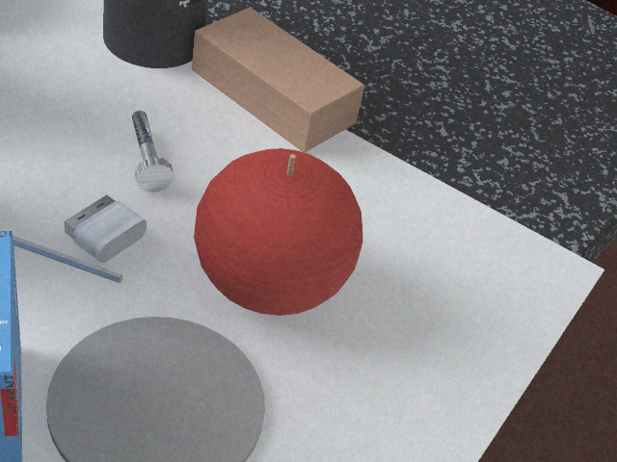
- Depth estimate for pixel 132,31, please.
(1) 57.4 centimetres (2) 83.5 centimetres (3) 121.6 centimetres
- 1
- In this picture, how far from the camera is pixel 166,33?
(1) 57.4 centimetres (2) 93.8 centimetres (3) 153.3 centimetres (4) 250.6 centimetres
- 1
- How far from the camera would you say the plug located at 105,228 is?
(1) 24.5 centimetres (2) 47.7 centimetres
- 2
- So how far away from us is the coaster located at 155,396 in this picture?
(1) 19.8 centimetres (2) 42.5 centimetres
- 2
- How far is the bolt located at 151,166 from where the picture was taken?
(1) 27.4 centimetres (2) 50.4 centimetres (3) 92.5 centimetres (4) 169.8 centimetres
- 2
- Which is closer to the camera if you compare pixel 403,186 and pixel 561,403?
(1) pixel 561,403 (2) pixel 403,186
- 2
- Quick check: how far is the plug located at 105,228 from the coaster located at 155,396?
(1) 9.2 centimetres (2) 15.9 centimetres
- 1
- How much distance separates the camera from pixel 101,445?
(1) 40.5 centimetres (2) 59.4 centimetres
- 1
